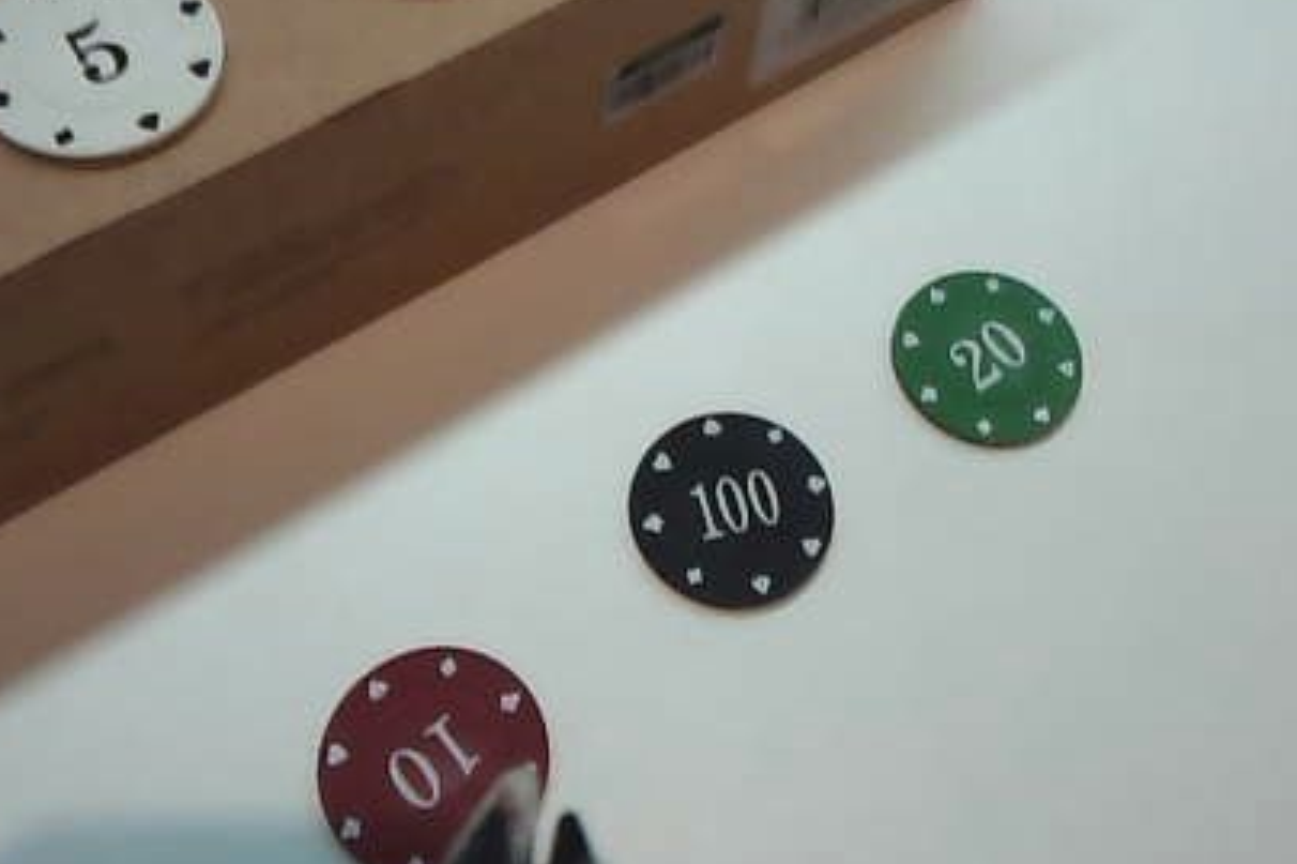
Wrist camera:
**To crop away whatever lies beyond the black chip at pixel <727, 493>, on the side opposite the white chip at pixel <94, 59>, which edge of the image would you trim, left or right?**
Right.

**If the photo were flipped upside down, which of the black chip at pixel <727, 493> or the white chip at pixel <94, 59> would end up nearer the bottom edge?**
The white chip.

**Held up as a printed transparency and seen from its reverse side, which side of the white chip at pixel <94, 59> would the black chip at pixel <727, 493> be on, left or right?**
Left.

**If the image is revealed gradually from the bottom up, which of the white chip at pixel <94, 59> or the black chip at pixel <727, 493> appears first?**
The black chip.

